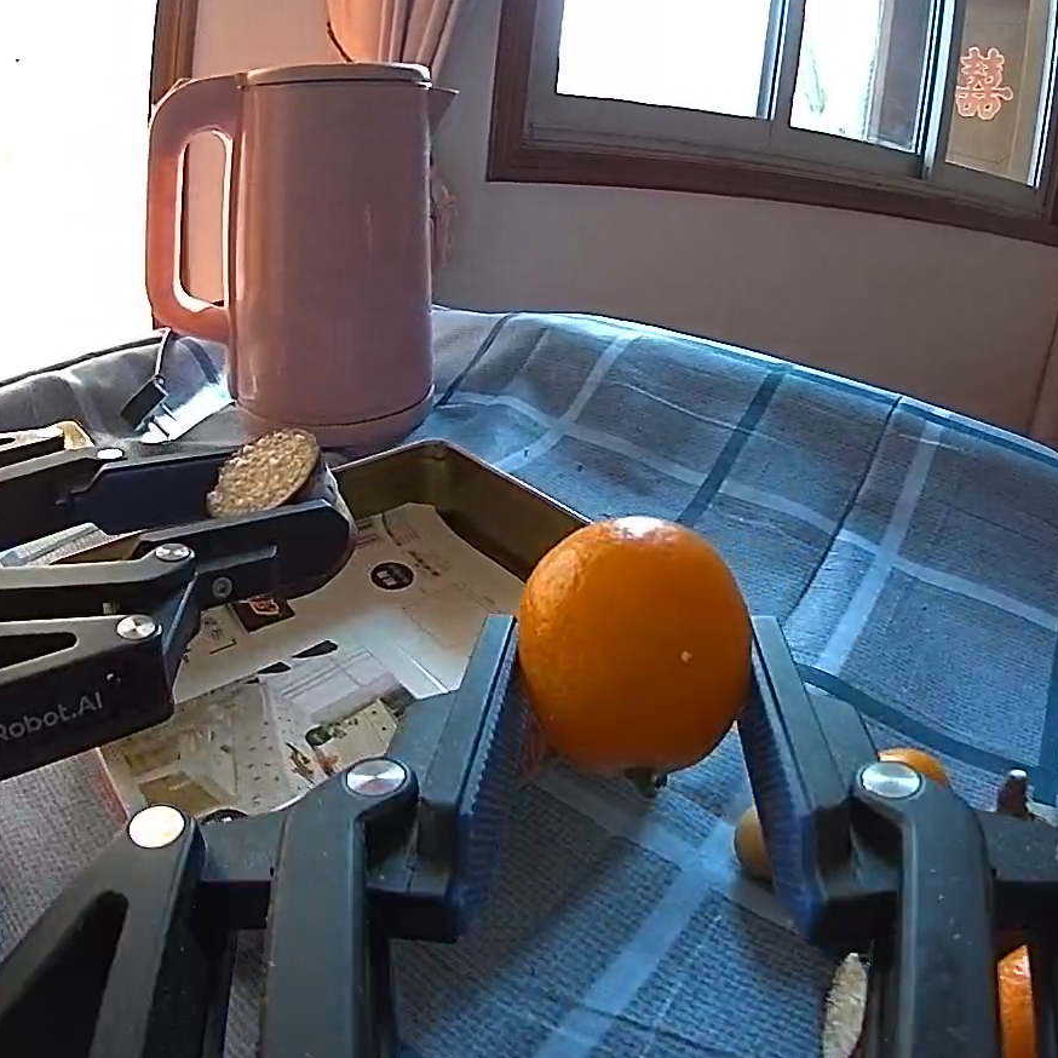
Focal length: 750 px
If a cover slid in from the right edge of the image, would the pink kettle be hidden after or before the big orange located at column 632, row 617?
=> After.
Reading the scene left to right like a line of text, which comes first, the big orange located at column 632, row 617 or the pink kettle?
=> The pink kettle.
